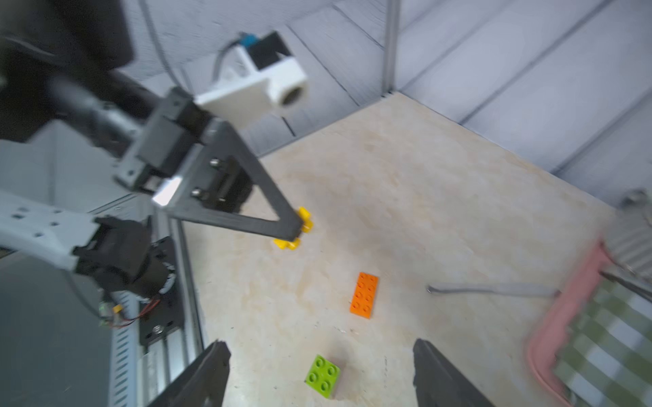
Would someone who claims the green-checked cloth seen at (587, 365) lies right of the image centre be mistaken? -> No
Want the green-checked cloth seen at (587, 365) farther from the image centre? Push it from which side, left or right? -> Left
